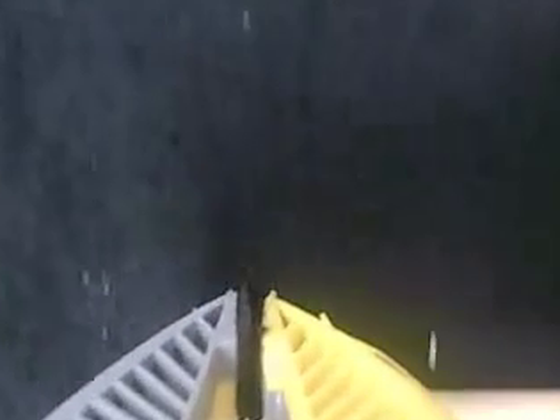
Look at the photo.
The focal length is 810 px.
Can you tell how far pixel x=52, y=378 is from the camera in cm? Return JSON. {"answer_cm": 12.6}
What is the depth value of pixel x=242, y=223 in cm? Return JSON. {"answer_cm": 11.8}
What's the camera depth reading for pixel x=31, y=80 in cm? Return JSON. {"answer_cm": 11.3}
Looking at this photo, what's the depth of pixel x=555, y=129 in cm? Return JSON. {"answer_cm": 11.3}
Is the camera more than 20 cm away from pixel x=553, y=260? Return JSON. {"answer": false}
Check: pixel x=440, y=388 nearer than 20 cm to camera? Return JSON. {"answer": true}
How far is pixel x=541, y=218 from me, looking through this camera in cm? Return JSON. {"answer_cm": 11.7}
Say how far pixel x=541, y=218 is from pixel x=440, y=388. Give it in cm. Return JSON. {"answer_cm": 3.1}
